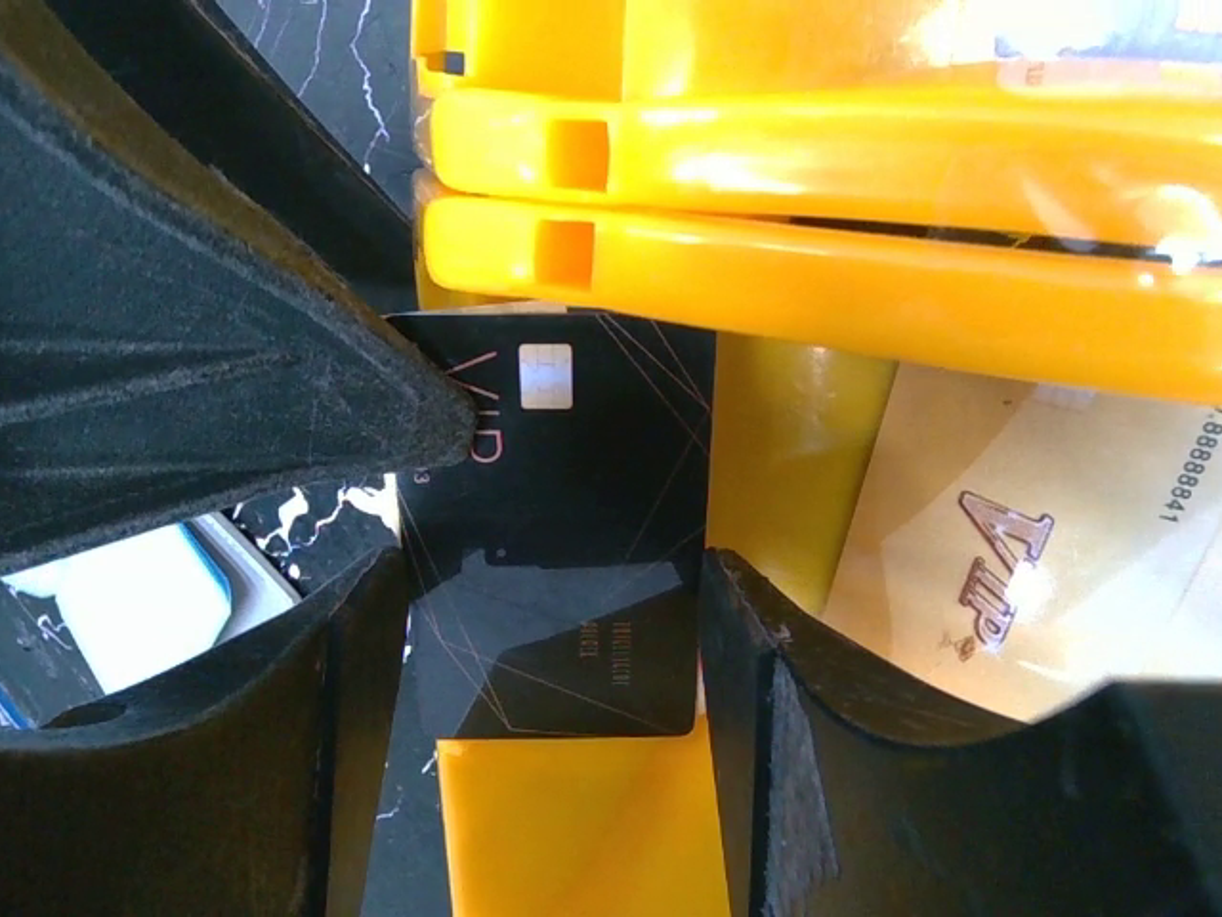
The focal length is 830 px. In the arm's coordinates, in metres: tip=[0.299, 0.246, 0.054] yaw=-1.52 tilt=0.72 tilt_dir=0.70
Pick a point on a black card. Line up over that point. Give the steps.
Black card: pixel (552, 530)
Going straight down, the gripper lands at: (553, 564)
Offset right in the image ~ 0.006 m
Offset up in the image ~ 0.011 m
Image right, in the arm's axes = (cos(yaw), sin(yaw)) = (cos(-1.52), sin(-1.52)) = (0.051, -0.999)
Image up, in the arm's axes = (-sin(yaw), cos(yaw)) = (0.999, 0.051)
Move = offset right * image right + offset up * image up = 0.006 * (0.051, -0.999) + 0.011 * (0.999, 0.051) = (0.011, -0.005) m
Goal = tip + move = (0.299, 0.246) + (0.011, -0.005) = (0.310, 0.241) m
Distance to move = sqrt(0.011**2 + (-0.005)**2) = 0.012 m
Lined up already (within 0.02 m)? 0.012 < 0.02, so yes
